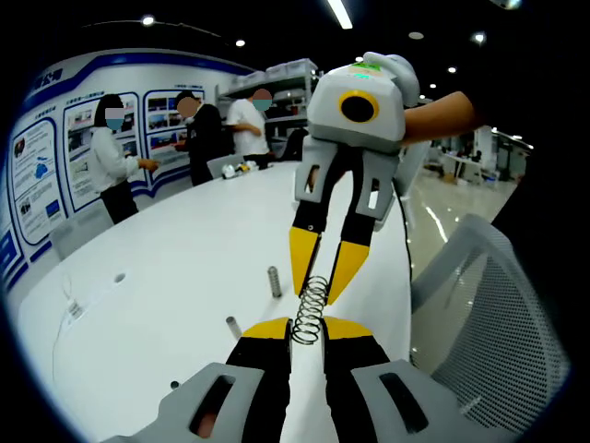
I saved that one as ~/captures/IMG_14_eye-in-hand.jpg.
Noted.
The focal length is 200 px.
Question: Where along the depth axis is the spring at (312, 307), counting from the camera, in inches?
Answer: 5 in.

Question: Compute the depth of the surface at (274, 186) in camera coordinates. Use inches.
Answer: 37 in.

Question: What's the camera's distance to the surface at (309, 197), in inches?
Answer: 6 in.

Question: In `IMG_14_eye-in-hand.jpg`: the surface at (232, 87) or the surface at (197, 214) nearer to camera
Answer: The surface at (197, 214).

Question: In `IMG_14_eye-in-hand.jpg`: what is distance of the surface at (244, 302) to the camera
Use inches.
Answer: 11 in.

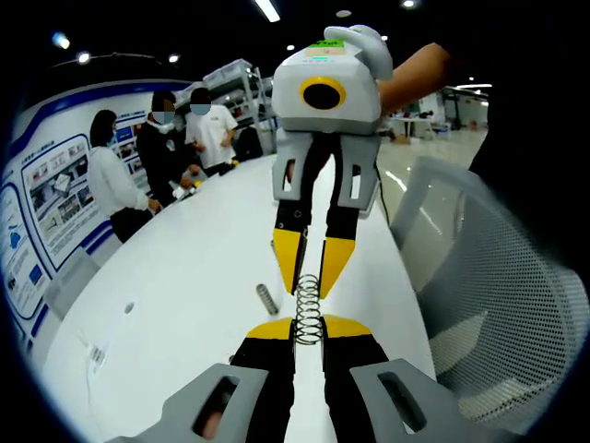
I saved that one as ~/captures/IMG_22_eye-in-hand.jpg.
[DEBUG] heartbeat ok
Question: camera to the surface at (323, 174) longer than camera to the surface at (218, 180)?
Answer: No.

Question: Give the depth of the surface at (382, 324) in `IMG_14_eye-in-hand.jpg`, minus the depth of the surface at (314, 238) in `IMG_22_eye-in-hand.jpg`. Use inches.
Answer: -7 in.

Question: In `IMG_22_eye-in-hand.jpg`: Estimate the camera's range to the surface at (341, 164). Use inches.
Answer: 6 in.

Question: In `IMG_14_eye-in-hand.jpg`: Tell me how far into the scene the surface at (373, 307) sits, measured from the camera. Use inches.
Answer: 10 in.

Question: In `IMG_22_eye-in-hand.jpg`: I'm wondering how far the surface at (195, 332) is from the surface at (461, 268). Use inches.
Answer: 17 in.

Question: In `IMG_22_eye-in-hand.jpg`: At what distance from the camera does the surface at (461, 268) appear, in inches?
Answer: 8 in.

